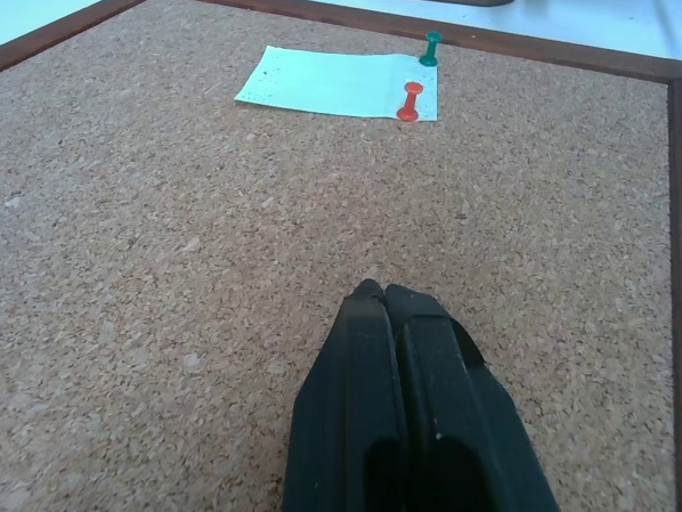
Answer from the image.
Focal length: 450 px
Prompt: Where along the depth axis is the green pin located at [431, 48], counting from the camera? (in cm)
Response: 19.0

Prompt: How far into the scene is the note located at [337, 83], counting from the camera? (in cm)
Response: 18.2

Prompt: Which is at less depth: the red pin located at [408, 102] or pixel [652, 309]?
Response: pixel [652, 309]

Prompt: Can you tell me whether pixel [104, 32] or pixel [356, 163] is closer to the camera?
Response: pixel [356, 163]

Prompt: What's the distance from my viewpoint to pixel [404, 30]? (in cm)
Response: 21.6

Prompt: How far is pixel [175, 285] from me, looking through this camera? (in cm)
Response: 11.4

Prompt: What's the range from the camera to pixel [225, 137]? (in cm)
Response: 15.8

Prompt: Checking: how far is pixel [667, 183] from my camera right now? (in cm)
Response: 13.9

